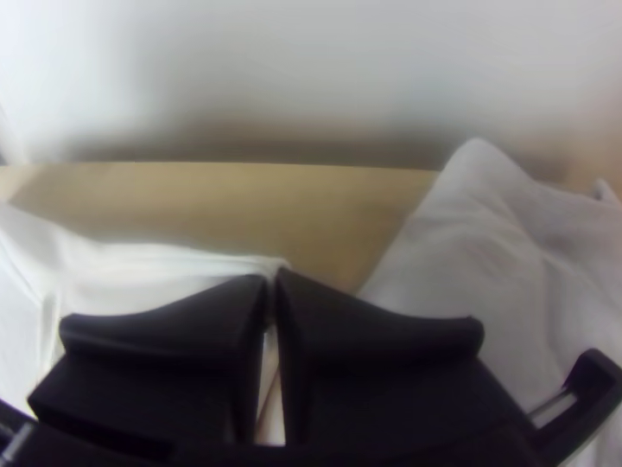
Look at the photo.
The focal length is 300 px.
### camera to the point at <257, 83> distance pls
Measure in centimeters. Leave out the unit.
36.6

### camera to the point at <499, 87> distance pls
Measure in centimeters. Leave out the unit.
29.3

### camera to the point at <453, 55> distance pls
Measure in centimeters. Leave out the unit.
27.9

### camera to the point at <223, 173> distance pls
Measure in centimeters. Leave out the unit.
23.3

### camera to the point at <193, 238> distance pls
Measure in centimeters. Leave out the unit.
19.7

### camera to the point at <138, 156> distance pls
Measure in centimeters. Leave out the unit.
53.6

